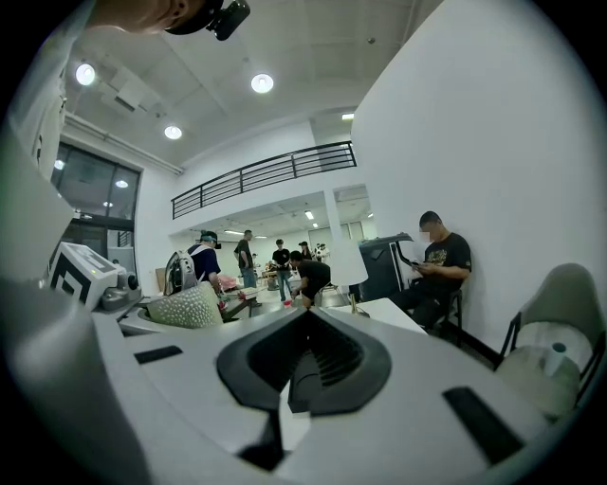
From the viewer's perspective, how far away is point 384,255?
1.360 meters

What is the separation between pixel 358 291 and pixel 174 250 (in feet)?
18.798

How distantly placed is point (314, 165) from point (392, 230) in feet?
7.945

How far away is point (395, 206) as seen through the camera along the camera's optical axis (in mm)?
1870

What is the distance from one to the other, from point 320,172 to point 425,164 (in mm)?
2391

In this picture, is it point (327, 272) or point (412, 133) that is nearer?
point (412, 133)

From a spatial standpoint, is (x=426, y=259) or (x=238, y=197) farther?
(x=238, y=197)

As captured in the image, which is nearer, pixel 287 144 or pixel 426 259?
pixel 426 259

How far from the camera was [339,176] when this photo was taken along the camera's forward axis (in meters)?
3.061

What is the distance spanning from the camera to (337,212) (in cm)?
306.6

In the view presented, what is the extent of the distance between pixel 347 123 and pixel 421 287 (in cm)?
596.3

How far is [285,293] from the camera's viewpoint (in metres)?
3.833

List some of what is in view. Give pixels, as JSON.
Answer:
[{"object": "cup", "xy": [556, 358]}]

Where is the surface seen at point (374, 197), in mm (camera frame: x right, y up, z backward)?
(1337, 849, -2585)

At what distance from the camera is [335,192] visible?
11.042 ft

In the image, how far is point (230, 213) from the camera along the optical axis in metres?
3.476

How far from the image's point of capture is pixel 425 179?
1122mm

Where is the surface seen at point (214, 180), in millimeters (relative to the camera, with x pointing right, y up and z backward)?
(-2727, 1819, -3703)
